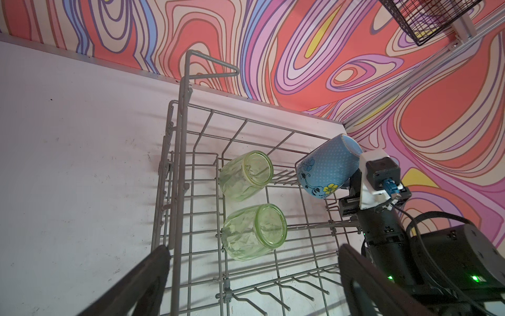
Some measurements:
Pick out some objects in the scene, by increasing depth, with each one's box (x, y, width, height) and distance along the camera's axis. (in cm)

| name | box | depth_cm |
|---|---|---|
| green glass jar | [222, 204, 65, 57] | 26.4 |
| green glass jar | [219, 151, 55, 50] | 29.4 |

